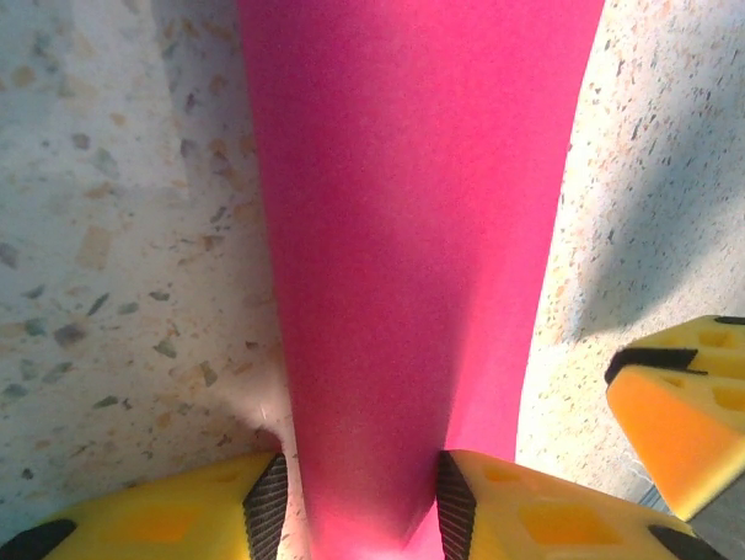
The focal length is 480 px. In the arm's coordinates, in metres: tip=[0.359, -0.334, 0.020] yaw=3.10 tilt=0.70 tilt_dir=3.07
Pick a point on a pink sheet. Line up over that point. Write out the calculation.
Pink sheet: at (413, 120)
Going straight down, the gripper lands at: (358, 470)
Offset right in the picture ≈ 0.008 m
Offset up in the picture ≈ 0.063 m
Picture right, in the arm's axes = (cos(yaw), sin(yaw)) = (cos(3.10), sin(3.10)) = (-0.999, 0.042)
Picture up, in the arm's axes = (-sin(yaw), cos(yaw)) = (-0.042, -0.999)
Move = offset right × picture right + offset up × picture up = 0.008 × (-0.999, 0.042) + 0.063 × (-0.042, -0.999) = (-0.011, -0.063) m
Target = tip + move = (0.359, -0.334) + (-0.011, -0.063) = (0.348, -0.397) m
Distance to move = √((-0.011)² + (-0.063)²) = 0.064 m
Already lined up (within 0.02 m)? 0.064 ≥ 0.02, so no
